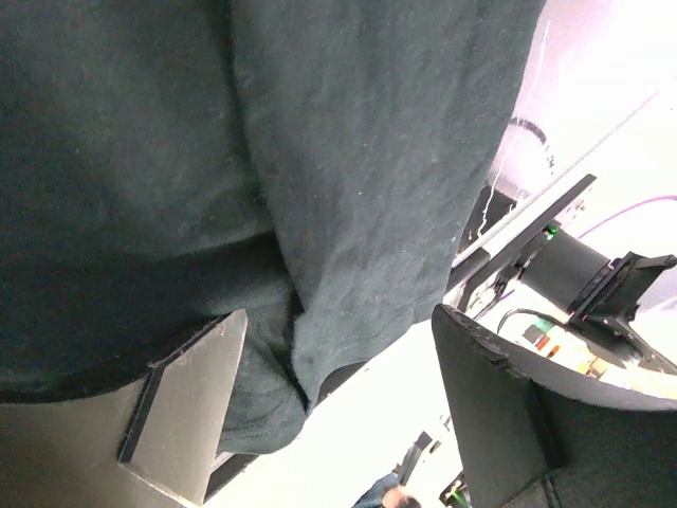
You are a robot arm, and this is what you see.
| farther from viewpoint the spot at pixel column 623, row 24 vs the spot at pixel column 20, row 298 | The spot at pixel column 623, row 24 |
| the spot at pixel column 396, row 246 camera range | 8 in |
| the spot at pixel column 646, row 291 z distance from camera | 12 in |
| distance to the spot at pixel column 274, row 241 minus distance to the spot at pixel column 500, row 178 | -4 in |
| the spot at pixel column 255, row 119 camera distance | 4 in |
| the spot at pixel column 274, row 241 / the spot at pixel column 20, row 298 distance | 3 in |
